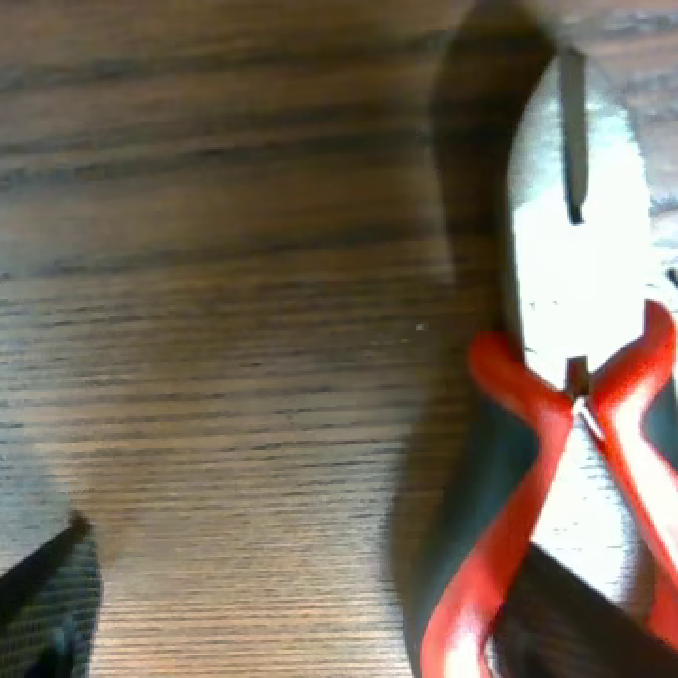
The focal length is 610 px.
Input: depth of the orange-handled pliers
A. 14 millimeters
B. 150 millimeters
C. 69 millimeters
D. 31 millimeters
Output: C
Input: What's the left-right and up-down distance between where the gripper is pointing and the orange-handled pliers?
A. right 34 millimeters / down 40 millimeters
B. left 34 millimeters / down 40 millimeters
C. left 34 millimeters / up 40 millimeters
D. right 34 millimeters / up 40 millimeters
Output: D
